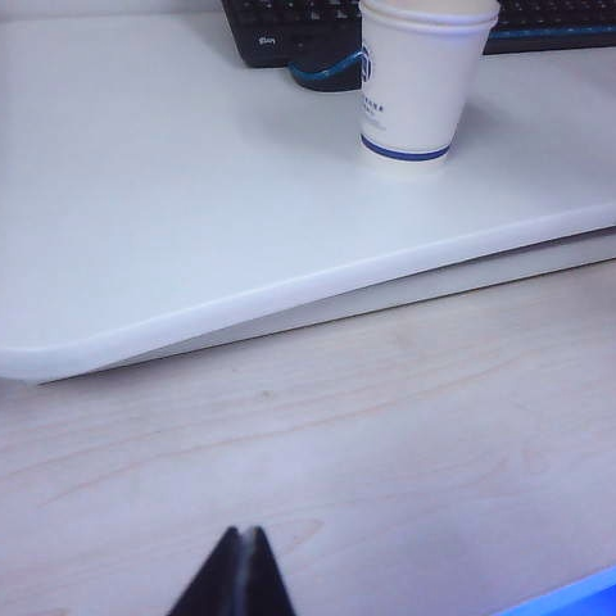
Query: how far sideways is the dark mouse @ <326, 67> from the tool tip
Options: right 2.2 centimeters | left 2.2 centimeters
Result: right 2.2 centimeters
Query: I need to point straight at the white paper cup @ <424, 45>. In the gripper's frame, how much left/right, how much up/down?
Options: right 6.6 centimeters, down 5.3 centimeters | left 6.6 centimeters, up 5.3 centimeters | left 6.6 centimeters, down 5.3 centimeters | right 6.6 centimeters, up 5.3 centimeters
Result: right 6.6 centimeters, up 5.3 centimeters
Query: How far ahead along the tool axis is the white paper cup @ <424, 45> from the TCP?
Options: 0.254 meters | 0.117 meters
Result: 0.254 meters
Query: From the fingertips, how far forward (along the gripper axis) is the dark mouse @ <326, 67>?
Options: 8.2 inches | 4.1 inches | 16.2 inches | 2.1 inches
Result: 16.2 inches
